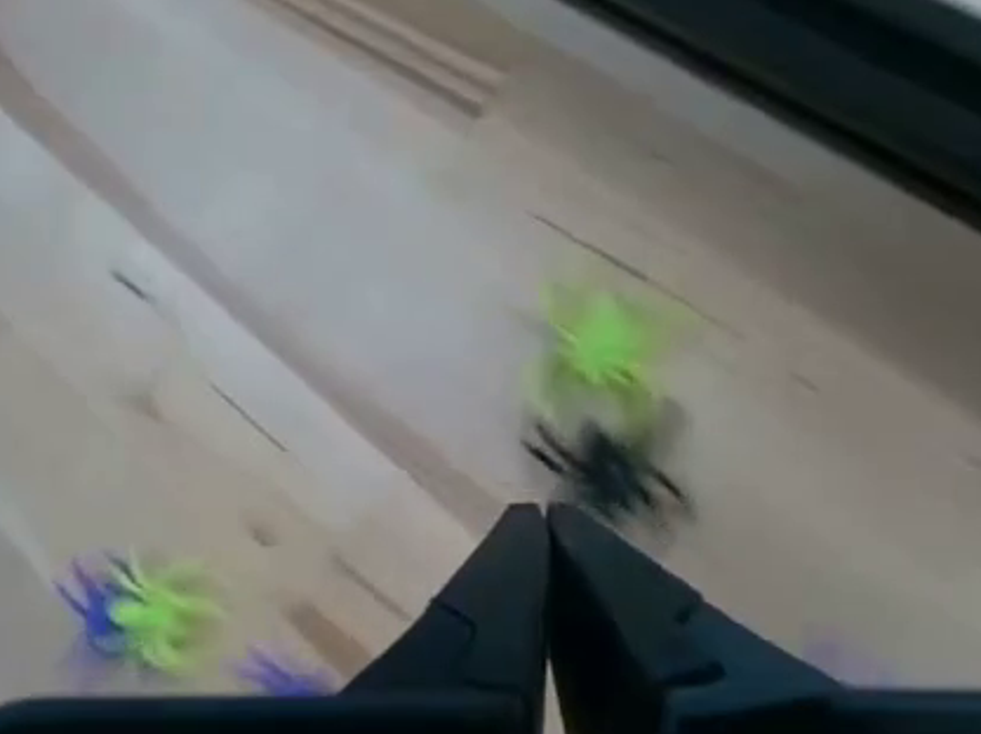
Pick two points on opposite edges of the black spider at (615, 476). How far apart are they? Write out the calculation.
True size ≈ 2.9 cm
Opposite edges: (534, 426), (664, 507)
Size in the image = √((664 − 534)² + (507 − 426)²) = 153 px
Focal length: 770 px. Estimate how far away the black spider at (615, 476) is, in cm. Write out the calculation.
Depth = focal length × true size ÷ size in the image = 770 × 2.9 ÷ 153 = 14.6 cm
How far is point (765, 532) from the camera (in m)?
0.135
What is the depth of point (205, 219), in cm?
18.7
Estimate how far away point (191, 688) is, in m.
0.180
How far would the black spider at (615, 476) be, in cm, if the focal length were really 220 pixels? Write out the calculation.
Depth = focal length × true size ÷ size in the image = 220 × 2.9 ÷ 153 = 4.2 cm
